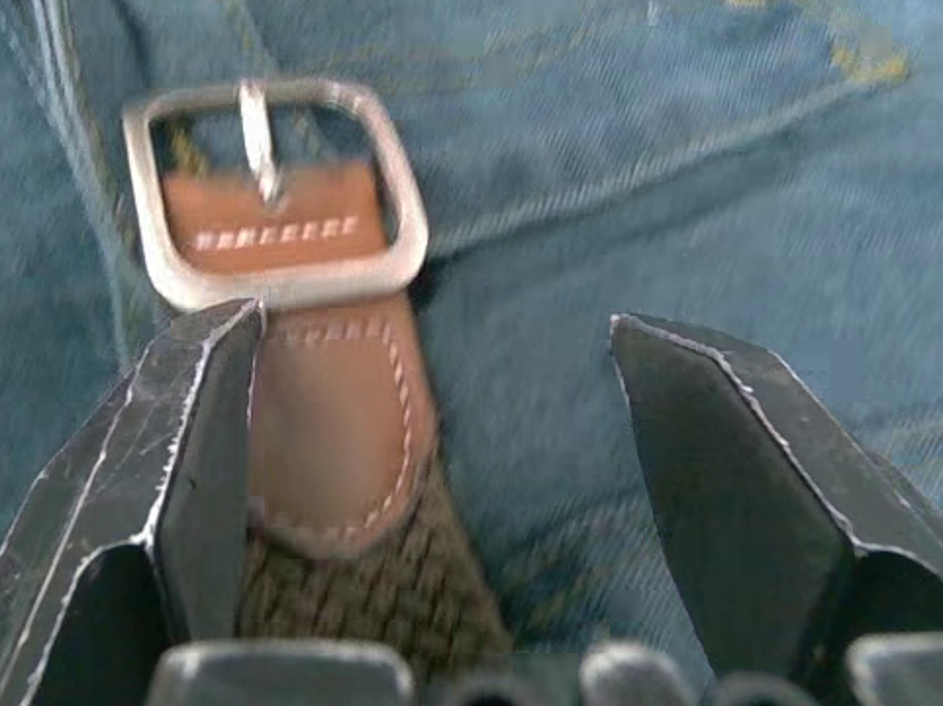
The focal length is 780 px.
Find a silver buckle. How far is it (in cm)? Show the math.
Location: (353, 279)
Endpoints: (138, 214), (411, 175)
Apparent span = sqrt((411 - 138)^2 + (214 - 175)^2) = 276 px
Real span ≈ 4.2 cm
Depth = focal length * real span / apparent span = 780 * 4.2 / 276 = 11.9 cm
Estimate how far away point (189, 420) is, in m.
0.07
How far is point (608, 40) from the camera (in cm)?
15.3
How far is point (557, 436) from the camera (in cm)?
11.1
